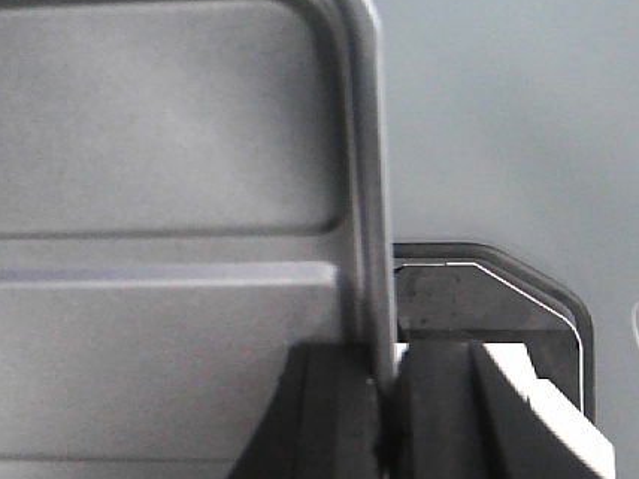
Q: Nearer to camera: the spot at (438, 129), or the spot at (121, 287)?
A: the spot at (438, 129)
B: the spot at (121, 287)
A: B
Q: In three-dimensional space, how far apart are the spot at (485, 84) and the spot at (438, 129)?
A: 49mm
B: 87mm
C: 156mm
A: B
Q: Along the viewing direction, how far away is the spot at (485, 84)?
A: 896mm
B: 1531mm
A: A
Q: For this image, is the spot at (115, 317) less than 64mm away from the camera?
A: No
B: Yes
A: A
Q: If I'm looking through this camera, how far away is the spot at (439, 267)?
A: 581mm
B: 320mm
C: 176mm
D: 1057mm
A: D
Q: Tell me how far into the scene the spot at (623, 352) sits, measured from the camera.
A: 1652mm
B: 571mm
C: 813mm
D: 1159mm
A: D
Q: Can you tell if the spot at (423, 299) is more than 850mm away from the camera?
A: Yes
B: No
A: A
